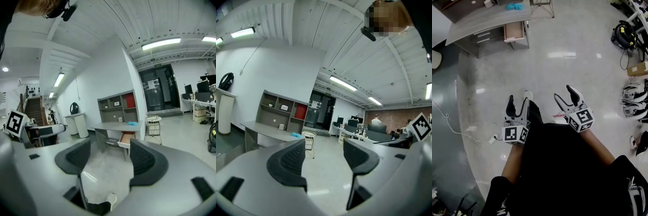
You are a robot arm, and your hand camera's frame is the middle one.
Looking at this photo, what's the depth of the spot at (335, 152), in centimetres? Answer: 200.8 centimetres
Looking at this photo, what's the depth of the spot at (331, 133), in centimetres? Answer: 414.0 centimetres
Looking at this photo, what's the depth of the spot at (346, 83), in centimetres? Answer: 210.6 centimetres
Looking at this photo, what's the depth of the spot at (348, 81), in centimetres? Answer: 261.3 centimetres
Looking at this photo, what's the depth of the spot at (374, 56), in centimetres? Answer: 112.5 centimetres
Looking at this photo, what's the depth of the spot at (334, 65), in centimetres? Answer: 196.8 centimetres
